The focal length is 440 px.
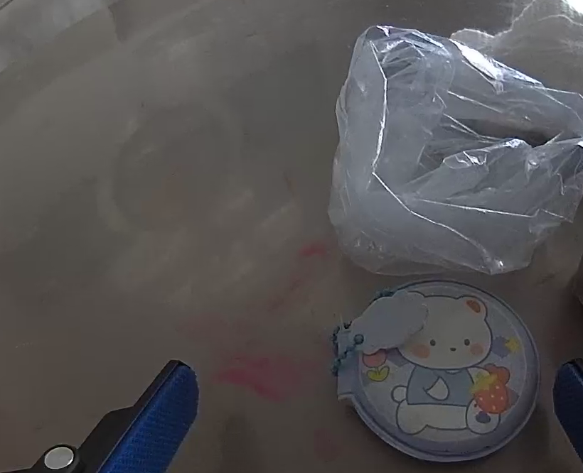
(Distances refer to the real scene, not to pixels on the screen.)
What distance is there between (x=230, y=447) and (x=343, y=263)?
2.87 inches

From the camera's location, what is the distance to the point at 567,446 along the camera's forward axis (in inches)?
3.73

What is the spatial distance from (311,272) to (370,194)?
55mm

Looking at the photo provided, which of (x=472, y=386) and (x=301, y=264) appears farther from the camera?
(x=301, y=264)

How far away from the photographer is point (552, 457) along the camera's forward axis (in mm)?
94

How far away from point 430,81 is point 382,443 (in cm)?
10.6

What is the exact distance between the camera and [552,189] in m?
0.110

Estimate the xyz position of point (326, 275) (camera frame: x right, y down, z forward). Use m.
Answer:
(0.012, 0.014, 0.150)

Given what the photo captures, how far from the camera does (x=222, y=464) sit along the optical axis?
0.379ft

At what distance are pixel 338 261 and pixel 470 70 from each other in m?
0.079

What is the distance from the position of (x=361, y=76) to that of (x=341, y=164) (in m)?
0.028

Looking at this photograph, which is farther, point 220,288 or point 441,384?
point 220,288

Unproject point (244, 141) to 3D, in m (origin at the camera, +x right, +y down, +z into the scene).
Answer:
(-0.023, -0.045, 0.208)

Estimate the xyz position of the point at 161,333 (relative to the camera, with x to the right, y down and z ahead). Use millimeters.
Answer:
(-47, 34, 149)

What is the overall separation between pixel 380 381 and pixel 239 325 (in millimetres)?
56

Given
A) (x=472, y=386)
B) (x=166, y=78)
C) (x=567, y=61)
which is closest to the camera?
(x=472, y=386)

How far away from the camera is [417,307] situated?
0.379 ft

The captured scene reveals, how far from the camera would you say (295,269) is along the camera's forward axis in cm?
15.4

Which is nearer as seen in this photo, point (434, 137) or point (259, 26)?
point (434, 137)

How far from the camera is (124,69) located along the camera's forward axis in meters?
0.301

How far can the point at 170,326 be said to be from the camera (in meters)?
0.150

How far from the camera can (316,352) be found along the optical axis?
133 millimetres

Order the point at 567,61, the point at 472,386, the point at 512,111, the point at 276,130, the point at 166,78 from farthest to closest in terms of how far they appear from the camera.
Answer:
the point at 166,78, the point at 276,130, the point at 567,61, the point at 512,111, the point at 472,386
